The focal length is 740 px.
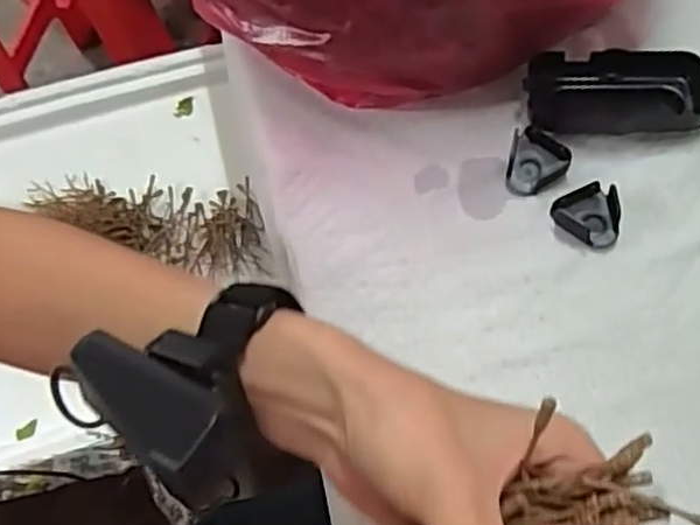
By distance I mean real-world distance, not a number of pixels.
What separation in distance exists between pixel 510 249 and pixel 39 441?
0.628 metres

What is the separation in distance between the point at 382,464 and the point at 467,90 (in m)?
0.295

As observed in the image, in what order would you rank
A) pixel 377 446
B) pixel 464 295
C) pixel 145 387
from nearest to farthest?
pixel 377 446 < pixel 145 387 < pixel 464 295

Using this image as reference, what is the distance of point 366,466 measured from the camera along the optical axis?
0.246m

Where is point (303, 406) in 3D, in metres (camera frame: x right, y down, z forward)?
(-0.015, 0.055, 0.283)

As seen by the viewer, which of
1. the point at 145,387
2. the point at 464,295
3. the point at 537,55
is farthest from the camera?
the point at 537,55

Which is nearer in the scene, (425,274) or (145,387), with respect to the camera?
(145,387)

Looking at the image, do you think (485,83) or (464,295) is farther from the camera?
(485,83)

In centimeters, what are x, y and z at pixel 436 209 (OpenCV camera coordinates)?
(5.4, -3.1, 43.2)

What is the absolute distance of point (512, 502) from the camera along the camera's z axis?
0.785 feet

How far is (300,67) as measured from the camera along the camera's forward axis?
1.455 ft

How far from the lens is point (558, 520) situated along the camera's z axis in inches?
9.35

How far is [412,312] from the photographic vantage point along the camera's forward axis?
1.318 ft

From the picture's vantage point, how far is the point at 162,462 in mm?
256

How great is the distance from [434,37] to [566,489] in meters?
0.260

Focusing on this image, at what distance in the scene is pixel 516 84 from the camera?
1.527 feet

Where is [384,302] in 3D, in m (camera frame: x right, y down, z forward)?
(0.021, 0.023, 0.407)

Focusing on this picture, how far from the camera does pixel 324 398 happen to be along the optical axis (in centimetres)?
27.6

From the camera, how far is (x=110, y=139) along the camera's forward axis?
102.7cm

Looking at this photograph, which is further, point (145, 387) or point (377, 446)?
point (145, 387)

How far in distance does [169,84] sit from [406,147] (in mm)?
640

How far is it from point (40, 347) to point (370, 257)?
167mm

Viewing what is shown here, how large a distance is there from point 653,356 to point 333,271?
0.593ft
